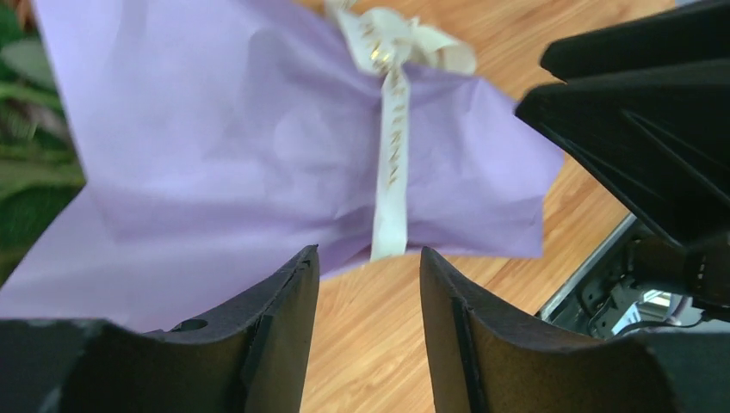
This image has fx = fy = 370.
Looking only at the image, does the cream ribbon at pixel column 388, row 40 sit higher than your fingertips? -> yes
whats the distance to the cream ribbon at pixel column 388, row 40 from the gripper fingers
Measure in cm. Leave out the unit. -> 14.2
